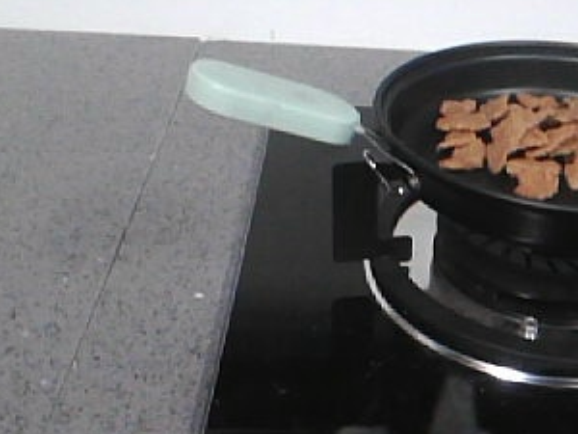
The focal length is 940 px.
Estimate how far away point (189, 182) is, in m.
0.516
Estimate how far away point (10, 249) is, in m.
0.454
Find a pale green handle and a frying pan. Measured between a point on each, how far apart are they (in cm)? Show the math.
Pale green handle: pixel (237, 91), depth ≈ 34.2 cm
Frying pan: pixel (571, 224), depth ≈ 34.5 cm
Offset across the image ≈ 13.0 cm
Depth offset = 34.5 − 34.2 = 0.3 cm
Straight-line distance = √(offset across the image² + depth offset²) = √(13.0² + 0.3²) = 13.0 cm
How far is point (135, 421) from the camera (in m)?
0.368
